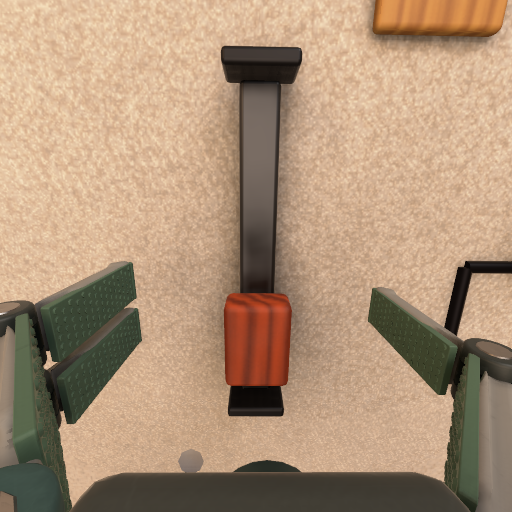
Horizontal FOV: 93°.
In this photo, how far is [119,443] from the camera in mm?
277

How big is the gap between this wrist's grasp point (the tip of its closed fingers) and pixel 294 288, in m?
0.07

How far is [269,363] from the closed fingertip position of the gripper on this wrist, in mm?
50

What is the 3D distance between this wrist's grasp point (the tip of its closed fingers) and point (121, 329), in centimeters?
8.6

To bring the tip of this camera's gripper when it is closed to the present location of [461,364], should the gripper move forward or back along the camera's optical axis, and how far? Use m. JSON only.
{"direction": "back", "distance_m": 0.066}

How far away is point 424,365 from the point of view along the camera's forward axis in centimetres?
12.0

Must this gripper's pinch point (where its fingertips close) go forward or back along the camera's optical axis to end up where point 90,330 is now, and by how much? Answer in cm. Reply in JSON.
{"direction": "back", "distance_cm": 4.9}

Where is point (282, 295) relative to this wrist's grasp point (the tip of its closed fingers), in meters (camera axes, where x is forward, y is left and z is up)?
(0.019, -0.022, 0.003)

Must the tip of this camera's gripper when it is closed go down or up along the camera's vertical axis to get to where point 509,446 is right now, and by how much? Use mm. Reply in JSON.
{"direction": "down", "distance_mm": 21}

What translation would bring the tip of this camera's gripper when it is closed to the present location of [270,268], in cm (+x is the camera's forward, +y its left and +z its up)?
(2.9, -1.3, 2.3)

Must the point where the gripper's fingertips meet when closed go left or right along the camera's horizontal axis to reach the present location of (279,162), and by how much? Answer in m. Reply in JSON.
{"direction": "right", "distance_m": 0.020}

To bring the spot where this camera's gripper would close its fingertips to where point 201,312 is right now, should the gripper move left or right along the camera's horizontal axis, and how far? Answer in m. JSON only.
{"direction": "left", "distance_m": 0.052}

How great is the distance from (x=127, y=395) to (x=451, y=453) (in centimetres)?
28.7

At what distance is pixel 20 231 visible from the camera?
0.708 feet

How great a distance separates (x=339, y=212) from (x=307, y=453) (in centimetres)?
27.2

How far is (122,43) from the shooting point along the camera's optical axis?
182 mm

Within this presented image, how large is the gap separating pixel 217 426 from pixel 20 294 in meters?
0.24

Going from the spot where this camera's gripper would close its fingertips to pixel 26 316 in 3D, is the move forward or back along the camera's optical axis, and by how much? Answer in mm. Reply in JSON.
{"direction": "back", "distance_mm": 81}

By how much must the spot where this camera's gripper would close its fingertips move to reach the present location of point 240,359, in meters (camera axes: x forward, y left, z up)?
(0.010, 0.011, -0.044)

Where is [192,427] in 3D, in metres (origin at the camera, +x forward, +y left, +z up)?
(0.272, 0.071, -0.192)
